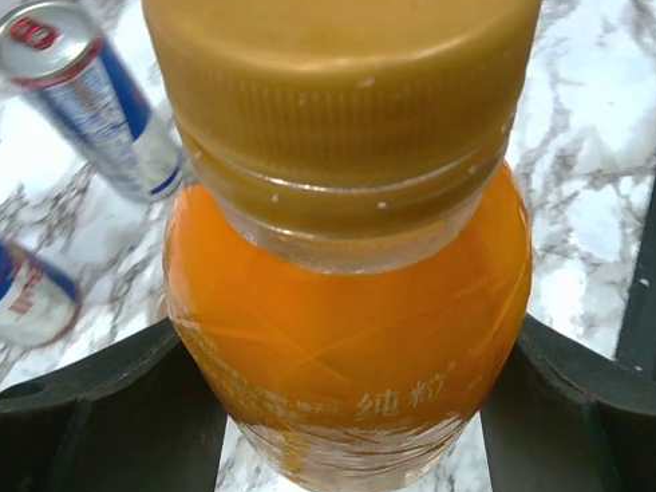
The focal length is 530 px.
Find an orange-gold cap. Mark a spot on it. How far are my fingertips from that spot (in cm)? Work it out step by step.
Where the fingertips would meet: at (356, 292), depth ≈ 14.9 cm
Orange-gold cap: at (340, 39), depth ≈ 4.1 cm
Ahead = object depth - fingertip depth = 4.1 - 14.9 = -10.8 cm
Right of the fingertips ≈ 0.3 cm
Down from the fingertips ≈ -3.3 cm
Straight-line distance = √(ahead² + right² + down²) = √((-10.8)² + 0.3² + (-3.3)²) = 11.3 cm
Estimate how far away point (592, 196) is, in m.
0.367
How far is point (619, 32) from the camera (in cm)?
42.6
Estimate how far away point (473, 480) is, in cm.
29.5
